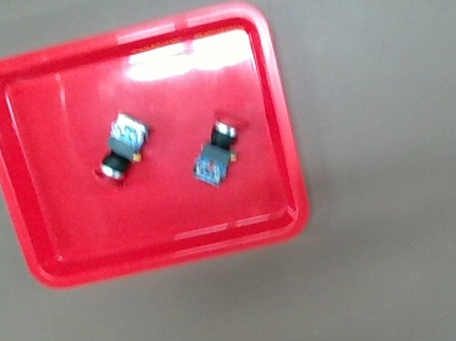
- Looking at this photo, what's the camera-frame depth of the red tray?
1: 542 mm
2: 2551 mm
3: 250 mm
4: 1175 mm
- 1
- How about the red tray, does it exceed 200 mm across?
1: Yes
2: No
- 1
